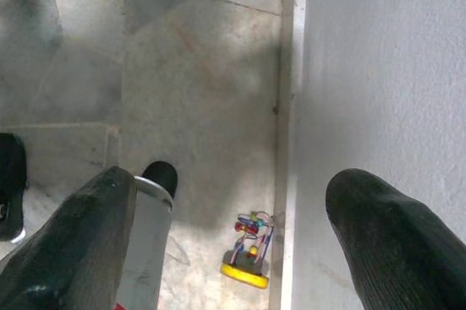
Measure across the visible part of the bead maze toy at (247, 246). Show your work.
Actual size ≈ 12.0 cm
Endpoints: (244, 282), (250, 214)
Apparent size = √((250 - 244)² + (282 - 214)²) = 68 px
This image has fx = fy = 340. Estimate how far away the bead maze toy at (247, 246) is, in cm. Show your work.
Depth = focal length × actual size / apparent size = 340 × 12.0 / 68 = 60.0 cm
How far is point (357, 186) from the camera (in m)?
0.089
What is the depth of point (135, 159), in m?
0.640
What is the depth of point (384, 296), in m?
0.072
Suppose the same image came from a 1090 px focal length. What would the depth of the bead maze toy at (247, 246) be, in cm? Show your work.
Depth = focal length × actual size / apparent size = 1090 × 12.0 / 68 = 192.4 cm
